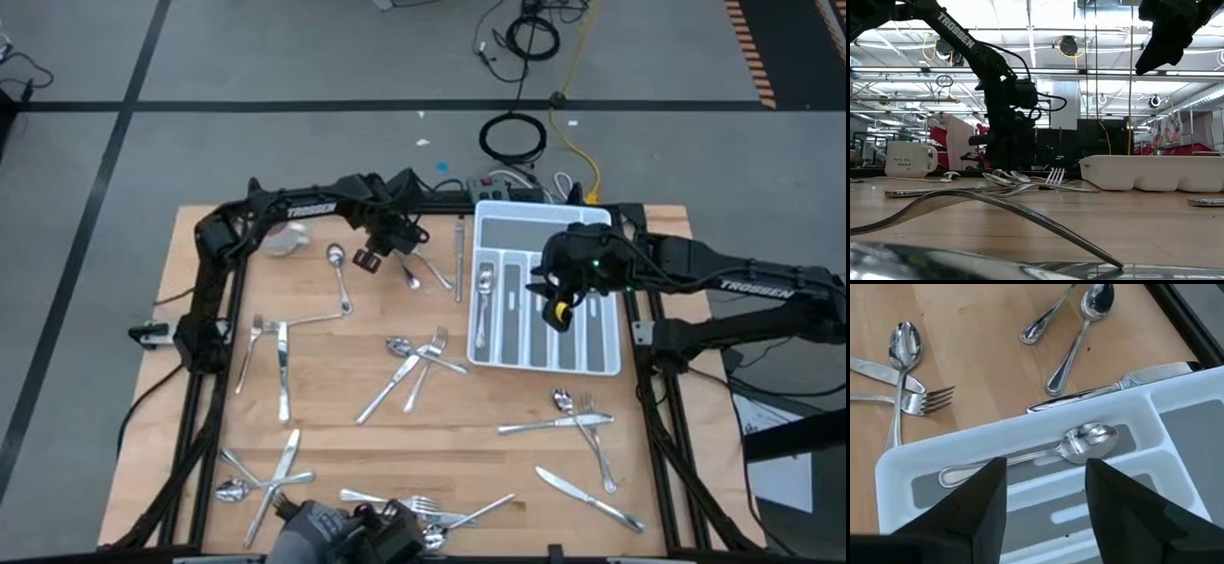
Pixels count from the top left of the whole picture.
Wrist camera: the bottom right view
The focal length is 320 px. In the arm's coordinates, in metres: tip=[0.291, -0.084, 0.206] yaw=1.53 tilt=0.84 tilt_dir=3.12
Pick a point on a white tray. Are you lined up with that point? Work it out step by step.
White tray: at (1214, 432)
Spot straight below the gripper: (1034, 539)
Gap right in the image ~ 0.197 m
Gap up in the image ~ 0.107 m
Image right, in the arm's axes = (cos(yaw), sin(yaw)) = (cos(1.53), sin(1.53)) = (0.041, 0.999)
Image up, in the arm's axes = (-sin(yaw), cos(yaw)) = (-0.999, 0.041)
Move = gap right * image right + gap up * image up = 0.197 * (0.041, 0.999) + 0.107 * (-0.999, 0.041) = (-0.099, 0.201) m
Goal = tip + move = (0.291, -0.084) + (-0.099, 0.201) = (0.192, 0.117) m
Length of the move = sqrt((-0.099)**2 + 0.201**2) = 0.224 m
Lined up (within 0.02 m)? 0.224 >= 0.02, so no
